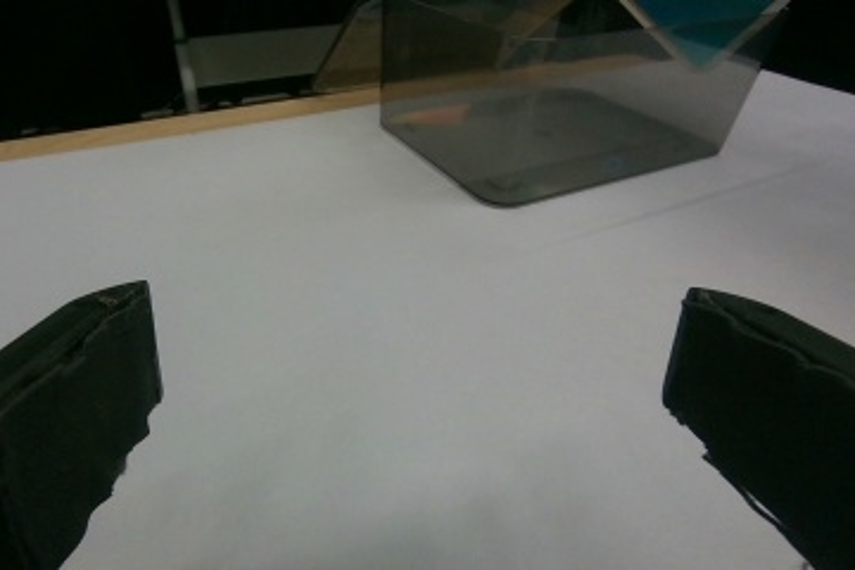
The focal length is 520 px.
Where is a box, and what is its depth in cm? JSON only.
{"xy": [554, 96], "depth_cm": 28.1}
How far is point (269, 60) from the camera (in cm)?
169.2
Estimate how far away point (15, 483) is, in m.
0.055
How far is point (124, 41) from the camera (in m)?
1.447
